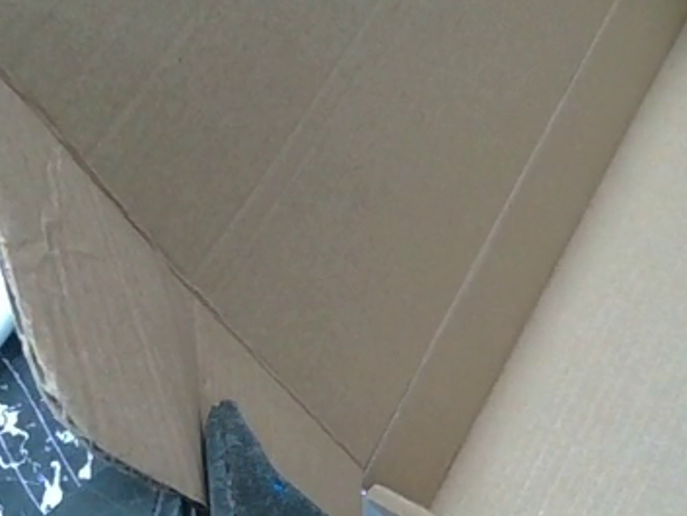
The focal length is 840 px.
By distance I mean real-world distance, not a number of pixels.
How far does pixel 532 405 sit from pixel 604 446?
27 mm

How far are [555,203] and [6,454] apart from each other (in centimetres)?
25.4

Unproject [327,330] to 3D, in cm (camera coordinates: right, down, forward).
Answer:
(-0.4, 1.7, 19.6)

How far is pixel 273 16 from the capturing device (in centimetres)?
15.2

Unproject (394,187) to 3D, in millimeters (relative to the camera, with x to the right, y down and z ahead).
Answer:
(11, -16, 202)

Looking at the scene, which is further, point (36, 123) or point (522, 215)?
point (522, 215)

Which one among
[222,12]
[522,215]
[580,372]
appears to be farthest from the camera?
[580,372]

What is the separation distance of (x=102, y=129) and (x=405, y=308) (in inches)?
4.59

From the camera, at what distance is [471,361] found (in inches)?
11.06

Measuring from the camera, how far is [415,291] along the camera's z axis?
0.745 ft

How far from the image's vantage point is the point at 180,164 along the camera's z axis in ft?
0.47

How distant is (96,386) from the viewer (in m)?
0.10

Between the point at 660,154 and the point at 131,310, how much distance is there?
0.875 feet

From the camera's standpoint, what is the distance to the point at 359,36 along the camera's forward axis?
17.5cm

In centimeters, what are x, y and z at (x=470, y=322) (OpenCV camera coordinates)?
(3.8, 2.0, 26.6)

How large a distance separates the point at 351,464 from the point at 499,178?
0.09 m

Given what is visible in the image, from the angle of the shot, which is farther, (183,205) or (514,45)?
(514,45)

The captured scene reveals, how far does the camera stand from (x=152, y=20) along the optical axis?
0.425ft

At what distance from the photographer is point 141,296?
12.5 cm

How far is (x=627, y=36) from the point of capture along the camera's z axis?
30.5cm

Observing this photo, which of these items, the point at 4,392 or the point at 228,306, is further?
the point at 4,392

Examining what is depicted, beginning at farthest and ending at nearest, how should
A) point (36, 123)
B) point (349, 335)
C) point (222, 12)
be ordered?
1. point (349, 335)
2. point (222, 12)
3. point (36, 123)
